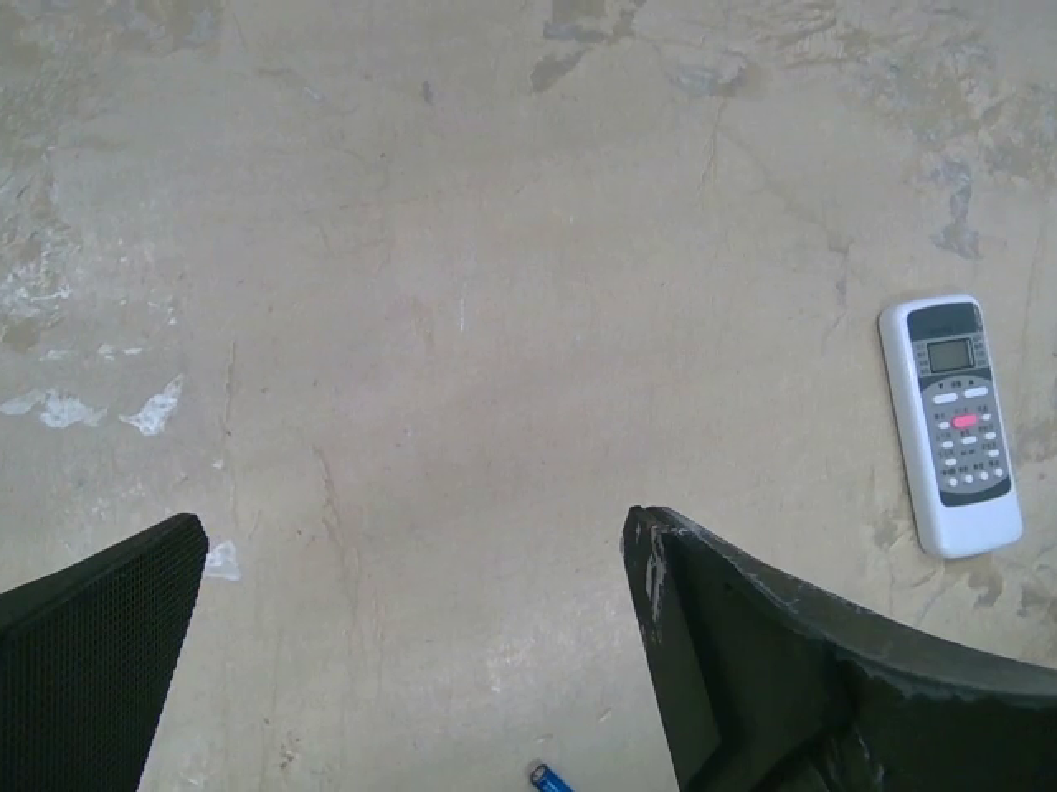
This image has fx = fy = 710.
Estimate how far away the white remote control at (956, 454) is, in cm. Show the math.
Physical span ≈ 13.2 cm
Endpoints: (927, 298), (975, 553)
Apparent span = sqrt((975 - 927)^2 + (553 - 298)^2) = 259 px
Depth = focal length * physical span / apparent span = 710 * 13.2 / 259 = 36.2 cm
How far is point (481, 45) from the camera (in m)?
0.343
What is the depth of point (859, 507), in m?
0.364
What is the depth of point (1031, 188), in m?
0.401
